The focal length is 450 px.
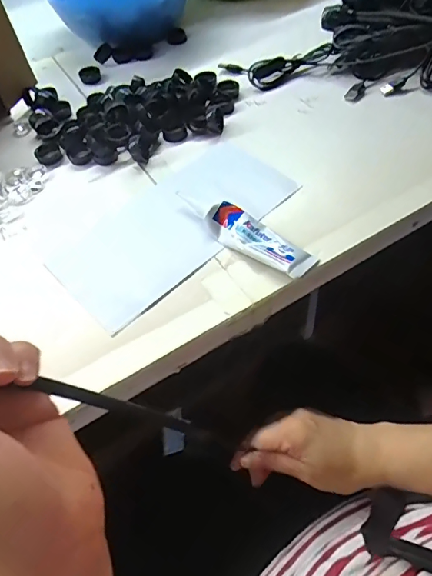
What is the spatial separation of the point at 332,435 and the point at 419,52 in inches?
16.92

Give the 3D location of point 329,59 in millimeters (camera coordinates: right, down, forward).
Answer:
(144, -291, 568)

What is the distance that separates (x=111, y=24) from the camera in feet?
2.001

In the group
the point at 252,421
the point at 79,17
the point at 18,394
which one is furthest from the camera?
the point at 252,421

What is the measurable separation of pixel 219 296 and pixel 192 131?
0.763ft

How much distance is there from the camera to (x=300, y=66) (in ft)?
1.880

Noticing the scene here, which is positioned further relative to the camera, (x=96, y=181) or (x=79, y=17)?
(x=79, y=17)

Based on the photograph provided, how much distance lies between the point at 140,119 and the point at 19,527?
44.4 centimetres

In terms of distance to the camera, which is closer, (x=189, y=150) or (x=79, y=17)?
(x=189, y=150)

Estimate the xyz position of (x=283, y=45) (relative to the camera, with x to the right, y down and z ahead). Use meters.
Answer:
(0.093, -0.334, 0.617)

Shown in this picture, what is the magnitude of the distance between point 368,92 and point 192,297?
342 millimetres

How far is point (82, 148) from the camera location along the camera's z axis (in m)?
0.518

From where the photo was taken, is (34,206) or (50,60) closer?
(34,206)

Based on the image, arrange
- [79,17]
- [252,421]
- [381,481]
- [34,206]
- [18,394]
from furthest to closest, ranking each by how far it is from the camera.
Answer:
[252,421] > [79,17] > [34,206] > [381,481] > [18,394]

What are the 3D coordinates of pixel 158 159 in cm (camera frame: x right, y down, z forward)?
(-6.4, -14.4, 50.6)

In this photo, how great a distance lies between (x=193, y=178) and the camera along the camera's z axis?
48.7 centimetres

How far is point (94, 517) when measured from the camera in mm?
205

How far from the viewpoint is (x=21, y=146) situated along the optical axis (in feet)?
1.788

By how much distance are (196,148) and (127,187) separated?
0.091 meters

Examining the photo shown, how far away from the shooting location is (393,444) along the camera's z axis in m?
0.384

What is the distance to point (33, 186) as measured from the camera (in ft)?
1.613

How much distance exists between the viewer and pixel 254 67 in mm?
571

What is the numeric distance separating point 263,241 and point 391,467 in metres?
0.216
